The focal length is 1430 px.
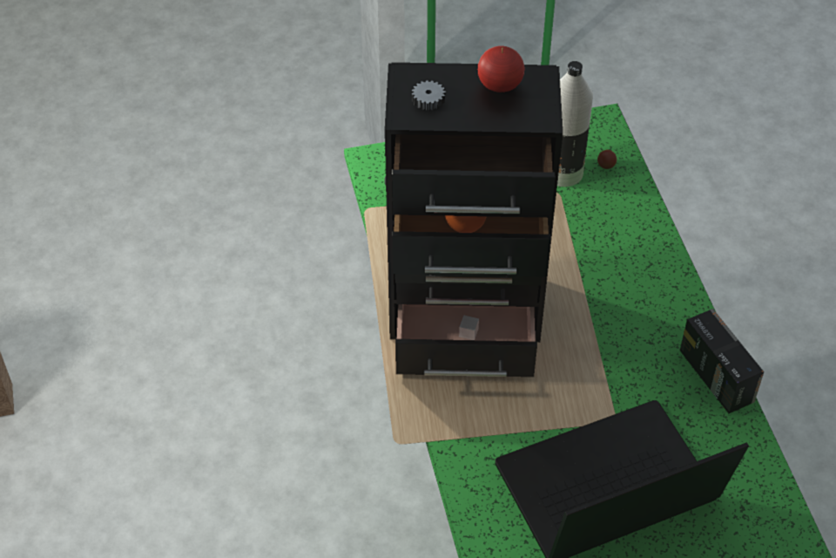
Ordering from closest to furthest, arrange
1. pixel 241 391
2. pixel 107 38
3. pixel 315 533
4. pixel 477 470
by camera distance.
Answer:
pixel 477 470 < pixel 315 533 < pixel 241 391 < pixel 107 38

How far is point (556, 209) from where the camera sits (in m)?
3.077

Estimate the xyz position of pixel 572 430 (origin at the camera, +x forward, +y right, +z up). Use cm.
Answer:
(270.0, 29.2, -28.6)

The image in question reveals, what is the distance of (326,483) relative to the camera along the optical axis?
12.212ft

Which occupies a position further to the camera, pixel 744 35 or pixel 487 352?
pixel 744 35

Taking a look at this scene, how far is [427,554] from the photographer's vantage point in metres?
3.588

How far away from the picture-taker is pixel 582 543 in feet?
8.210

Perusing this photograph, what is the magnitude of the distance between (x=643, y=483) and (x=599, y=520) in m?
0.113

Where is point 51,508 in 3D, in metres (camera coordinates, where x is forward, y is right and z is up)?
(3.673, -0.942, -0.591)

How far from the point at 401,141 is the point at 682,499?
802mm

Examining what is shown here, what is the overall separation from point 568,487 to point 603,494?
6.6cm

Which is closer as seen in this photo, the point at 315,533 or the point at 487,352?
the point at 487,352

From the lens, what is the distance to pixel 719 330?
2.740 metres

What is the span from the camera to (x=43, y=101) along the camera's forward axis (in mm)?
4648

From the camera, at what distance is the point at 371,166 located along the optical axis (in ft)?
10.369

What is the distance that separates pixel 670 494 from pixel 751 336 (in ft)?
5.416

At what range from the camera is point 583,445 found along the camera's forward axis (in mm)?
2677
